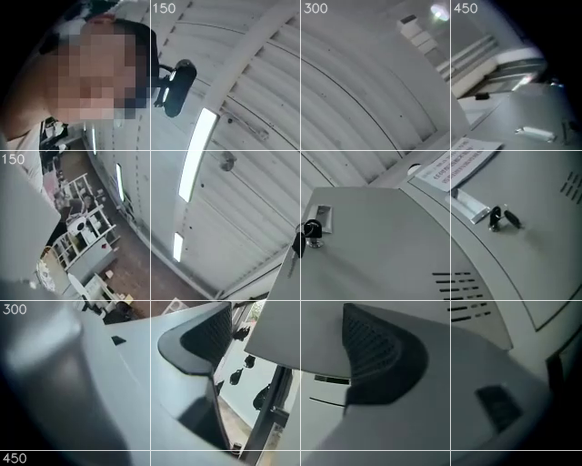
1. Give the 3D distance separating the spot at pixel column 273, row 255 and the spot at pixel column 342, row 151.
175 centimetres
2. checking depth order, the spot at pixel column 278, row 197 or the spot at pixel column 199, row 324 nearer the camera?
the spot at pixel column 199, row 324
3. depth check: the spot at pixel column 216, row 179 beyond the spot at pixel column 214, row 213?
no
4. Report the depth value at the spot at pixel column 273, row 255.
225 centimetres
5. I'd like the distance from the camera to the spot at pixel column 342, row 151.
114 centimetres
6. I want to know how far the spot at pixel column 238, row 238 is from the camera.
228 centimetres
